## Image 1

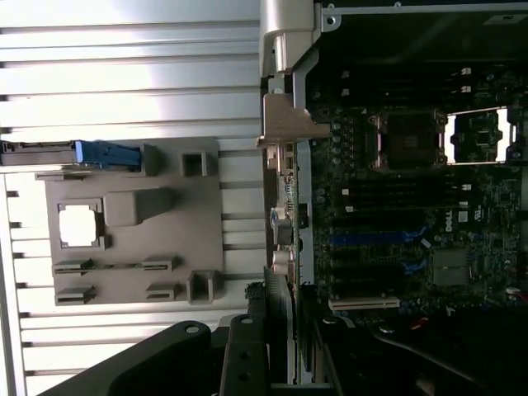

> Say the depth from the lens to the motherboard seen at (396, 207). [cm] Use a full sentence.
The picture puts the motherboard seen at (396, 207) at a depth of 39.7 cm.
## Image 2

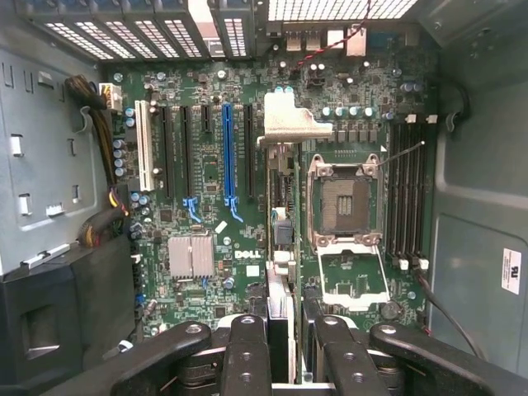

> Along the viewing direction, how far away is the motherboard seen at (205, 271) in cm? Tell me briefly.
The depth of the motherboard seen at (205, 271) is 33.3 cm.
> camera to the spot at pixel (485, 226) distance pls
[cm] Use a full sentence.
The spot at pixel (485, 226) appears at a camera distance of 25.7 cm.
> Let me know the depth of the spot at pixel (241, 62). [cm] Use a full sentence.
Looking through the camera, the spot at pixel (241, 62) is about 31.2 cm away.
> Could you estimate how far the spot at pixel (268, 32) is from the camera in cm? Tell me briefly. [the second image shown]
The depth of the spot at pixel (268, 32) is 28.3 cm.
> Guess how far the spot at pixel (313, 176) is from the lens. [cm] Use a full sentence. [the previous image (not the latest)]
Relative to the camera, the spot at pixel (313, 176) sits at a depth of 39.5 cm.
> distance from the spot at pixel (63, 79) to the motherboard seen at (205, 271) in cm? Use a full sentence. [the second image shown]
Going straight from the spot at pixel (63, 79) to the motherboard seen at (205, 271) covers 21.1 cm.
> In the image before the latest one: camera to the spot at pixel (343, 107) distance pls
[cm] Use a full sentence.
The picture puts the spot at pixel (343, 107) at a depth of 38.8 cm.
